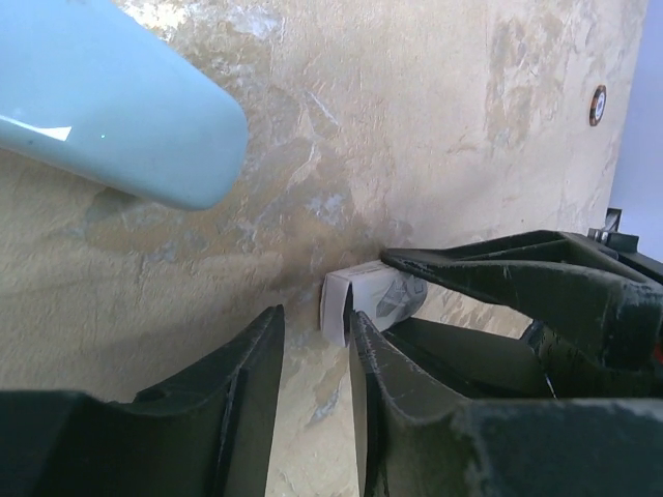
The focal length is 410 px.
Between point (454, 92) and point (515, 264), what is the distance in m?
0.120

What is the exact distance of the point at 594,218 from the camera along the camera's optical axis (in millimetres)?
531

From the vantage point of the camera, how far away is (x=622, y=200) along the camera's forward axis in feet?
1.981

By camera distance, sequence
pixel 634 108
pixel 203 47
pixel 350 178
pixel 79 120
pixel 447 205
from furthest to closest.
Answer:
pixel 634 108, pixel 447 205, pixel 350 178, pixel 203 47, pixel 79 120

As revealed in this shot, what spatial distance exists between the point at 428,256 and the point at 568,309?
78mm

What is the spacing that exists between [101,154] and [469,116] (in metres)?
0.212

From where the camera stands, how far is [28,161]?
0.306 ft

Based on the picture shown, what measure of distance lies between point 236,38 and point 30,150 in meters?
0.079

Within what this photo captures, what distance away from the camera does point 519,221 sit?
0.333 m

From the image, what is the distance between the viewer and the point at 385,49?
0.556 feet

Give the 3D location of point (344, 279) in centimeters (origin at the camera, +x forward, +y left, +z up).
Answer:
(16.8, -0.3, -1.1)

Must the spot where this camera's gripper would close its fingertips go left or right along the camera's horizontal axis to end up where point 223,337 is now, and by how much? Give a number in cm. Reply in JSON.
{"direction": "left", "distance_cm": 3.3}

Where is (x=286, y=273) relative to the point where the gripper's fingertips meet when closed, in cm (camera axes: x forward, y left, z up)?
(1.2, 1.2, 1.6)

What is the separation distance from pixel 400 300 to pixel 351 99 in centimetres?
9.1

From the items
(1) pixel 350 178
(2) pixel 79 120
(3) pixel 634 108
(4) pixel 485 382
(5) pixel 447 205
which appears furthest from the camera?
(3) pixel 634 108

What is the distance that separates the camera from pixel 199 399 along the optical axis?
0.228ft

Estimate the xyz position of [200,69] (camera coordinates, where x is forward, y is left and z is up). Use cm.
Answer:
(11.6, 4.0, 5.3)

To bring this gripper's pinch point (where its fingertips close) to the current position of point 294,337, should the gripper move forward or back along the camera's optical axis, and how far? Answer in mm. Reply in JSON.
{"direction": "forward", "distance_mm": 25}

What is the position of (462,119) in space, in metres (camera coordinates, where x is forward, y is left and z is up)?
(0.228, -0.071, 0.075)

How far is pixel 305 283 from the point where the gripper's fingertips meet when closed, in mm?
24

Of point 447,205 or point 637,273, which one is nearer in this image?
point 637,273

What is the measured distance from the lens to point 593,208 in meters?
0.512

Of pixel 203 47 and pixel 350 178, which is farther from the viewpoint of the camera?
pixel 350 178

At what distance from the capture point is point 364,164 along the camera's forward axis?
0.583 feet

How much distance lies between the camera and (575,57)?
333 millimetres

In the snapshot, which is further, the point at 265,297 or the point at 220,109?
the point at 265,297

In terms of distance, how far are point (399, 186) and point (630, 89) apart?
488mm
